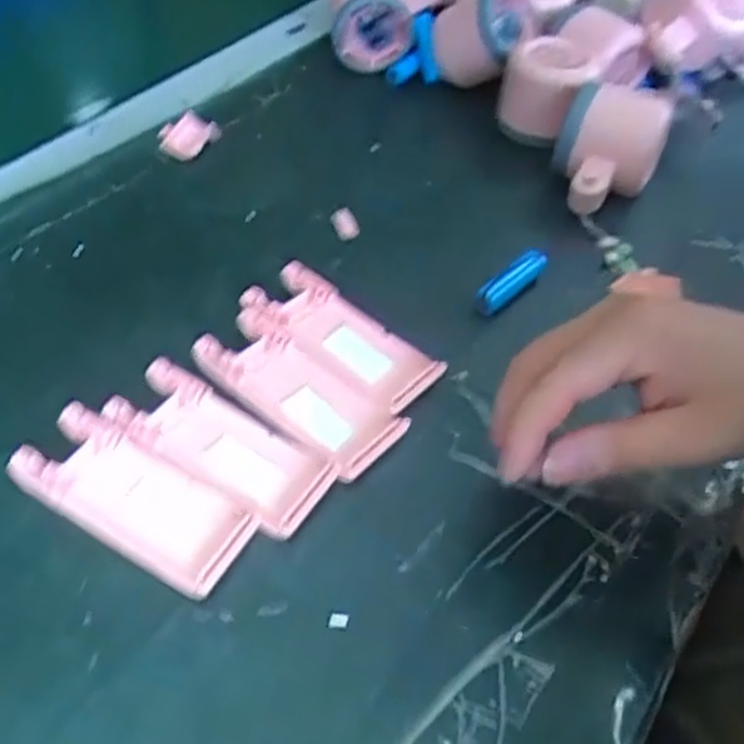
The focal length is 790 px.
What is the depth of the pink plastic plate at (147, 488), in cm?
33.0
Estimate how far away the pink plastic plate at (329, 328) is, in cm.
39.6
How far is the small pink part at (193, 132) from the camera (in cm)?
52.1
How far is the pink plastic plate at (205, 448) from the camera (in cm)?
34.9
